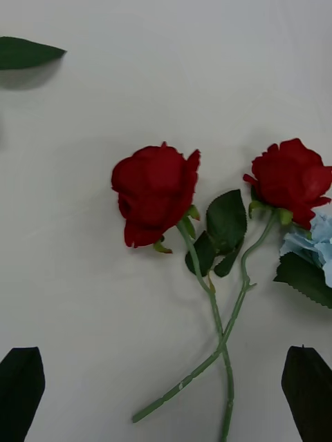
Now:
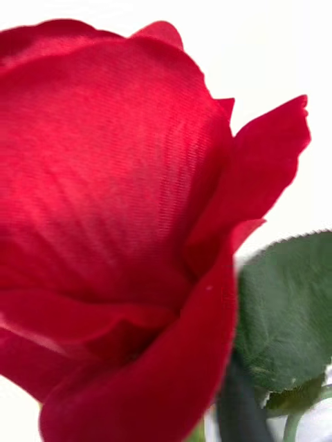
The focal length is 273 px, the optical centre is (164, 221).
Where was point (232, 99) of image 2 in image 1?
[182, 153]
